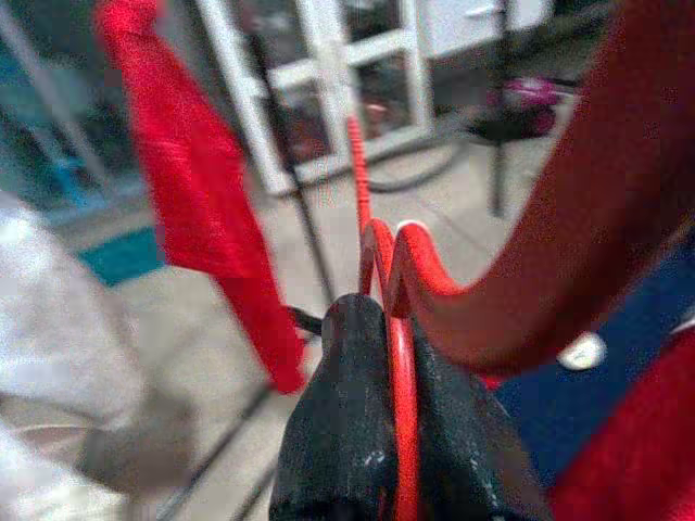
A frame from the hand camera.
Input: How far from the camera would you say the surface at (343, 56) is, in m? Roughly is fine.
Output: Somewhere near 1.36 metres.
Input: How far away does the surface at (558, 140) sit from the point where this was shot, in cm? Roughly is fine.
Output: 5 centimetres or so.
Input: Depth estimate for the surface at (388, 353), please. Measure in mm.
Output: I'd say 72 millimetres.
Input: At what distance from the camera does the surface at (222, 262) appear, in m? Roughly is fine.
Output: About 0.56 metres from the camera.
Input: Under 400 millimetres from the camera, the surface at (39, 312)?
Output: no
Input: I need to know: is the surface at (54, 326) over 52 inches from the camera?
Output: no
